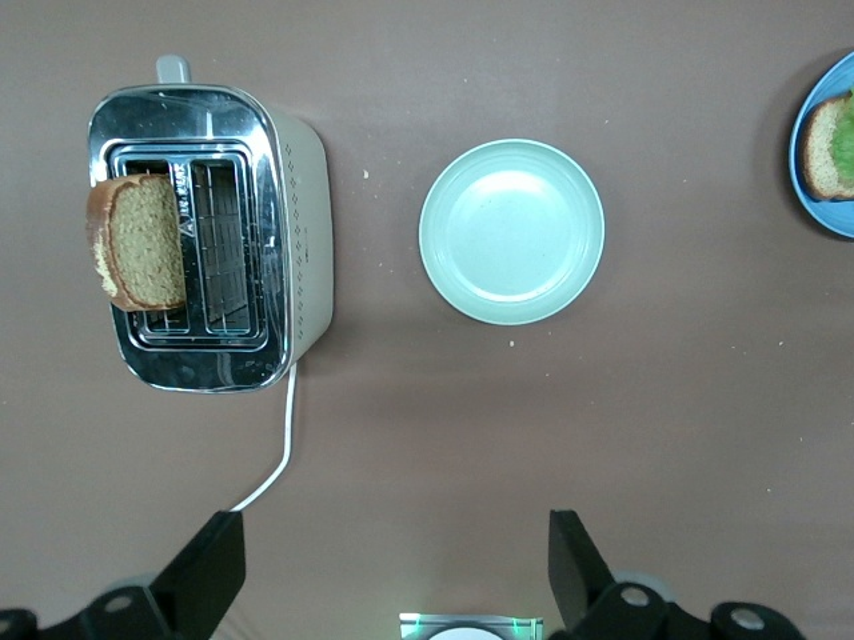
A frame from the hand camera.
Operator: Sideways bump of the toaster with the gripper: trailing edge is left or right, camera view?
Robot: right
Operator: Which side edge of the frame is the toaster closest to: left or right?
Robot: left
